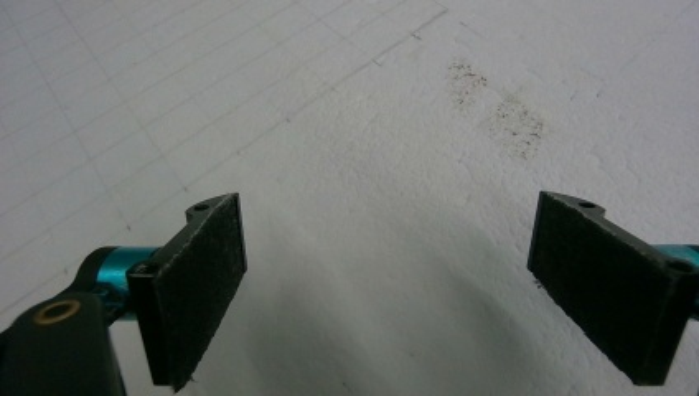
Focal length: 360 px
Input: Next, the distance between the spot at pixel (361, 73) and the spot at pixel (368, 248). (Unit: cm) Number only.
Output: 7.9
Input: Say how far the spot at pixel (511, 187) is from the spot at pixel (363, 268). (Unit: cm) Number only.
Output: 5.8
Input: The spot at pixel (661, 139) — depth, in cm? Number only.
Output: 12.7
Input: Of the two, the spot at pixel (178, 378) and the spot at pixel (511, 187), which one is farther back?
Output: spot at pixel (511, 187)
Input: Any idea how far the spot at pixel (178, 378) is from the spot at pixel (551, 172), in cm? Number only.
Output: 12.5
